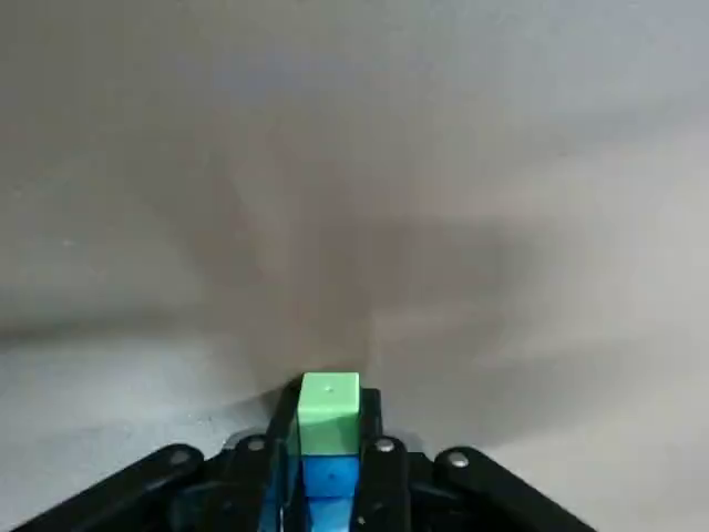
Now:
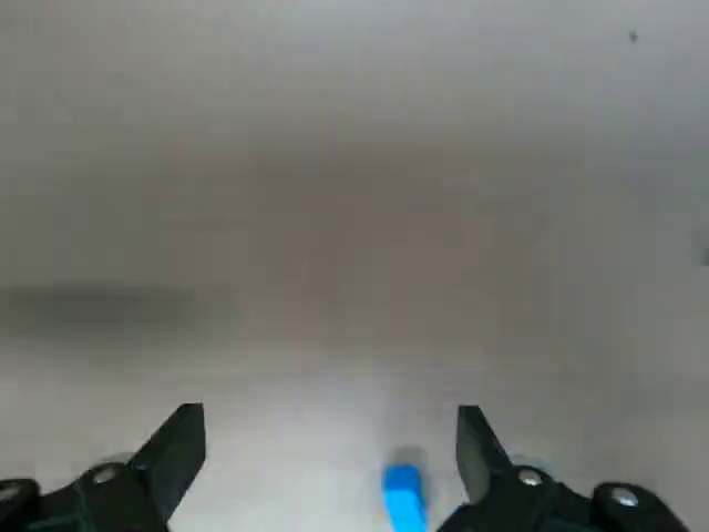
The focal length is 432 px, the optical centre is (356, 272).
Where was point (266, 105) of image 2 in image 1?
out of view
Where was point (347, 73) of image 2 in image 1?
out of view
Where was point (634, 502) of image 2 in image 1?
on the gripper
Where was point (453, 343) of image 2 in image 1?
[315, 192]
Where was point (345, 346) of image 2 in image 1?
[100, 233]
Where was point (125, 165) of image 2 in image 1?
out of view
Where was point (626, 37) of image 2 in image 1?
out of view
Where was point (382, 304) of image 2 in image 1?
[156, 124]
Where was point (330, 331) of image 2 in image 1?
[59, 205]
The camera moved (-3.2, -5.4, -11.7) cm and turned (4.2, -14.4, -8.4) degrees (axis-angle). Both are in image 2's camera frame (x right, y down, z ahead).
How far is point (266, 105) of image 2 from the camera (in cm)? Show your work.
In image 1: out of view, so can't triangulate
Estimated depth ≈ 21.4 cm
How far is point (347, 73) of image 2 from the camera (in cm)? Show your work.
In image 1: out of view, so can't triangulate
Estimated depth ≈ 20.5 cm
